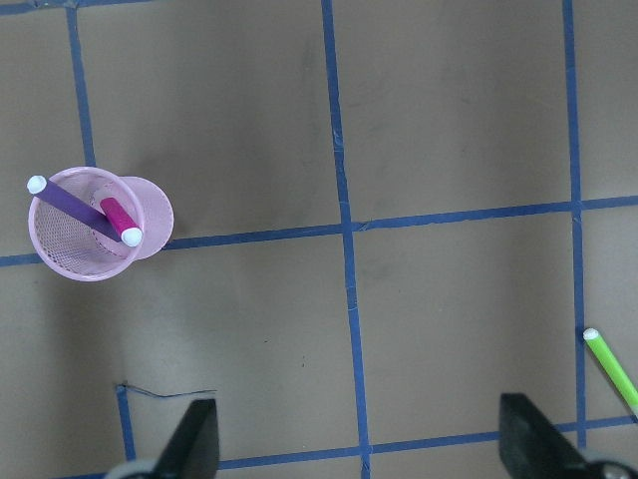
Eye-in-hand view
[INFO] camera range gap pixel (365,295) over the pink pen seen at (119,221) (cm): 11.0
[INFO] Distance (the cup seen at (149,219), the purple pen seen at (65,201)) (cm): 7.5
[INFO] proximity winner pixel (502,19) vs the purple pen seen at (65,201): purple pen seen at (65,201)
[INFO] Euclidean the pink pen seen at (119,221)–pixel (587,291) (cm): 46.2
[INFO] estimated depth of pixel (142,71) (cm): 44.8
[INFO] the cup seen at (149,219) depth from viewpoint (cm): 40.0
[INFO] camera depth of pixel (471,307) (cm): 48.4
